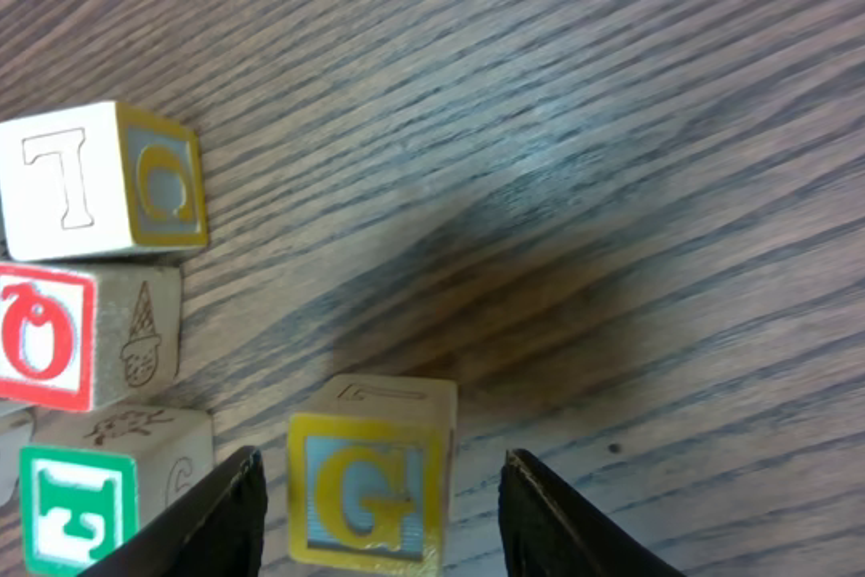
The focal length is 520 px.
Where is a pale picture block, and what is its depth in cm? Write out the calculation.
Pixel: (98, 161)
Edges: (94, 104), (105, 254)
Apparent size = √((105 - 94)² + (254 - 104)²) = 150 px
True size ≈ 3.0 cm
Distance from the camera = focal length × true size / apparent size = 520 × 3.0 / 150 = 10.4 cm
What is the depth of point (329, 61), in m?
0.12
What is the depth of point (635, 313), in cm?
11.0
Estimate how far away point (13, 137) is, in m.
0.11
